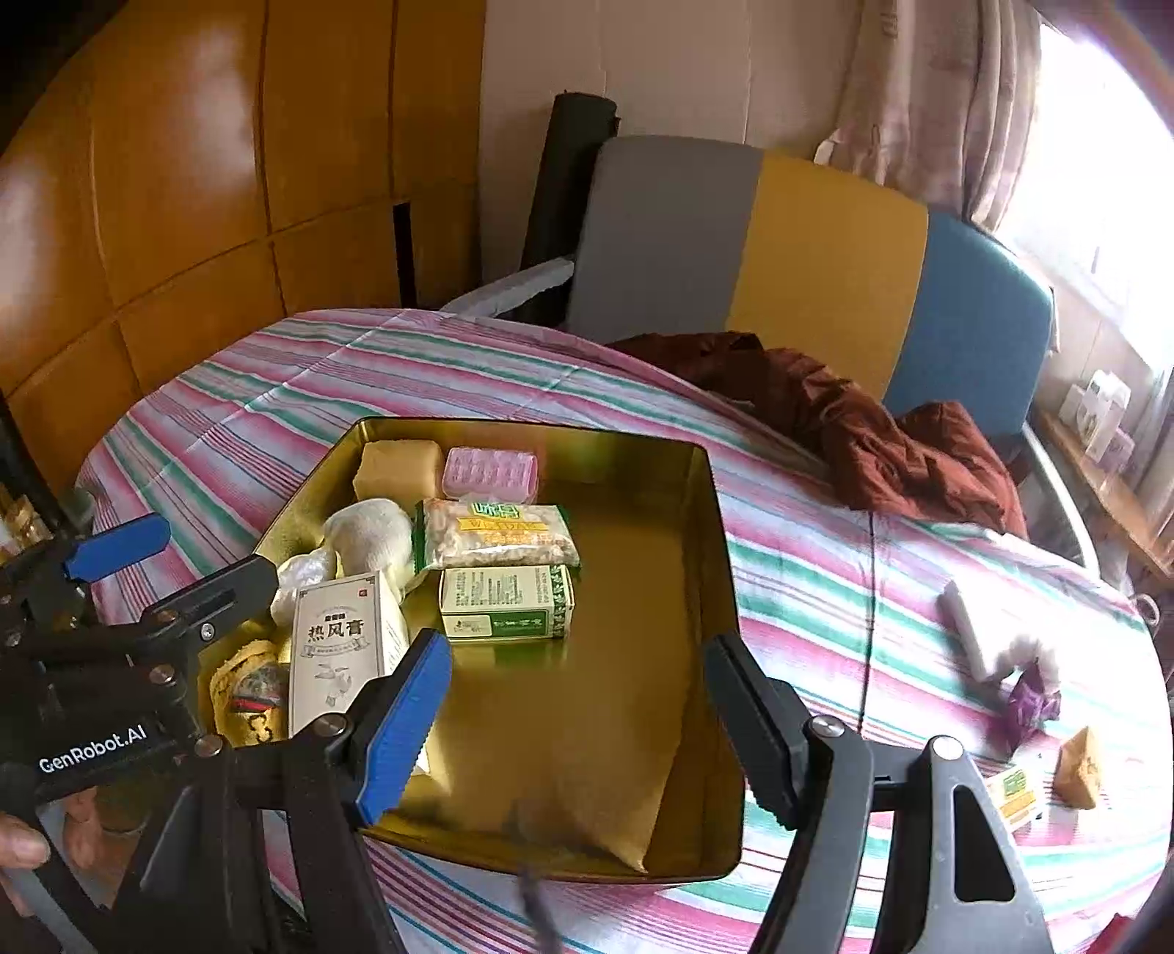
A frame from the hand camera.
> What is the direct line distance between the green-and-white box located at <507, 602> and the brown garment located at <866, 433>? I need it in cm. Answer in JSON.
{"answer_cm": 33.6}
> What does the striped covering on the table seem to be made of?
It seems to be made of fabric.
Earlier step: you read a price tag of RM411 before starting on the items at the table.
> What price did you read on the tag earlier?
The price on the tag was RM411.
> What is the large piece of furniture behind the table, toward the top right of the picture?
It is a chair with a grey, yellow and blue backrest.
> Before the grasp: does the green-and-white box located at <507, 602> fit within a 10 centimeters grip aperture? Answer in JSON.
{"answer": true}
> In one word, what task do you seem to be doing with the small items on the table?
Sorting
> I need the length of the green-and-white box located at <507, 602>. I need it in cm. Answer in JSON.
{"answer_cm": 7.1}
